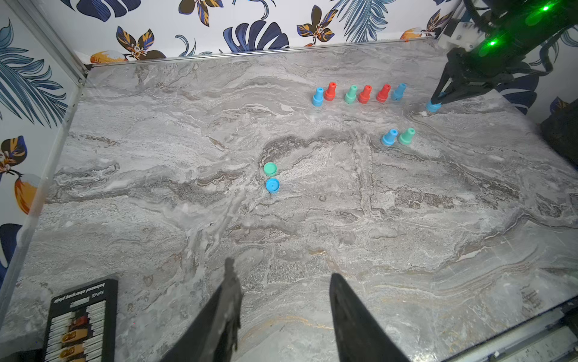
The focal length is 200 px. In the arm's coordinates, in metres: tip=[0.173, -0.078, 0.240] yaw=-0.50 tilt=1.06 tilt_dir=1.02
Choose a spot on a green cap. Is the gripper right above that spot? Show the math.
Green cap: at (269, 169)
Where the gripper would land: (269, 304)
Gap right in the image ≈ -0.009 m
Gap up in the image ≈ 0.213 m
Image right, in the arm's axes = (cos(yaw), sin(yaw)) = (cos(-0.50), sin(-0.50)) = (0.878, -0.479)
Image up, in the arm's axes = (-sin(yaw), cos(yaw)) = (0.479, 0.878)
Move = gap right * image right + gap up * image up = -0.009 * (0.878, -0.479) + 0.213 * (0.479, 0.878) = (0.094, 0.191) m
Goal = tip + move = (0.173, -0.078) + (0.094, 0.191) = (0.267, 0.113) m
Distance to move = sqrt(0.094^2 + 0.191^2) = 0.213 m
Lined up (within 0.02 m)? 0.213 >= 0.02, so no
